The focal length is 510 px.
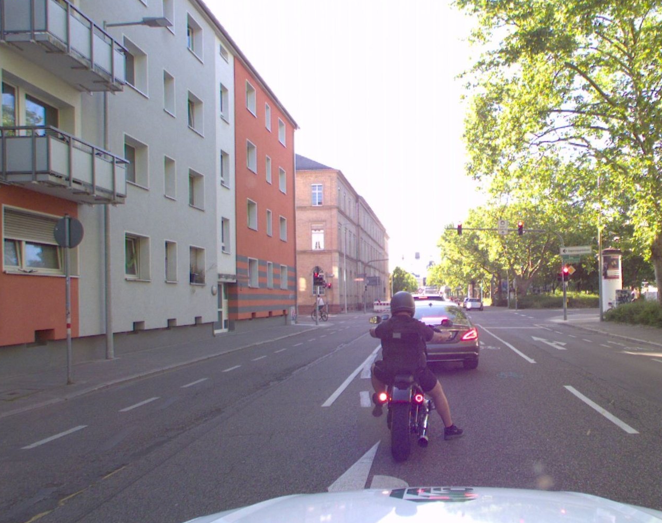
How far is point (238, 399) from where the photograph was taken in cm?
847

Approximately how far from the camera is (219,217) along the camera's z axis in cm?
2210

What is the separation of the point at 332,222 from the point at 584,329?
102ft

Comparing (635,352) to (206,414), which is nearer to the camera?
(206,414)

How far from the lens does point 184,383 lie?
10.5 m

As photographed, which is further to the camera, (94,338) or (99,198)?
(94,338)

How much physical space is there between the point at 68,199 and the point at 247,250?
38.0ft

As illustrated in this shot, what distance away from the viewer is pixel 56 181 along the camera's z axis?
11.5 meters

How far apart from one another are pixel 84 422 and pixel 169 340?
10687 mm

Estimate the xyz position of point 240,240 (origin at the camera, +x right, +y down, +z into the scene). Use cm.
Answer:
(-376, -84, 2391)

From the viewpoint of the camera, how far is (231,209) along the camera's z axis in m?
23.3

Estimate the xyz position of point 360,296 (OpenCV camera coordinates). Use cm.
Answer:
(402, 418, 6125)

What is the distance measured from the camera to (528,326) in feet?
76.8

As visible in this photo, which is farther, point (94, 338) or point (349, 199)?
point (349, 199)

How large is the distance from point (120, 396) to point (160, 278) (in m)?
8.33

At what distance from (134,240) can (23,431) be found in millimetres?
10210

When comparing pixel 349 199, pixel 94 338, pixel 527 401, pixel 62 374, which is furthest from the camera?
pixel 349 199

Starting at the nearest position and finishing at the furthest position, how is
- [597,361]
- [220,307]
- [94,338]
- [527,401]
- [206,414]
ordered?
[527,401] < [206,414] < [597,361] < [94,338] < [220,307]

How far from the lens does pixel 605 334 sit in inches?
723

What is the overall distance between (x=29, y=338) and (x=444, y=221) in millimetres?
66794

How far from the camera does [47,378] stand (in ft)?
37.5

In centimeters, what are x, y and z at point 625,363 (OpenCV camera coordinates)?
(654, 222, 1019)

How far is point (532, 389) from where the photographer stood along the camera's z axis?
770 cm
